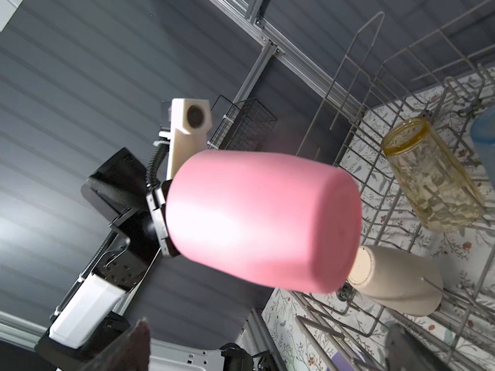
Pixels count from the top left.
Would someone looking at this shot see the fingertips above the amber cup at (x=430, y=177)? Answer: No
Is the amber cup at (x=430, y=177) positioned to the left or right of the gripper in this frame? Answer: Right
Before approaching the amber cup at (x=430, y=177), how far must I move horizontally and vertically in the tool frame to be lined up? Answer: Right 7.9 in, down 1.3 in
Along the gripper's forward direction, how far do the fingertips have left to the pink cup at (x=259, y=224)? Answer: 1.5 in
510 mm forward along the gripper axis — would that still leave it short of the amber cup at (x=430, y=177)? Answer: No
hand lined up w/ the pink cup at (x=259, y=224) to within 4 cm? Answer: Yes
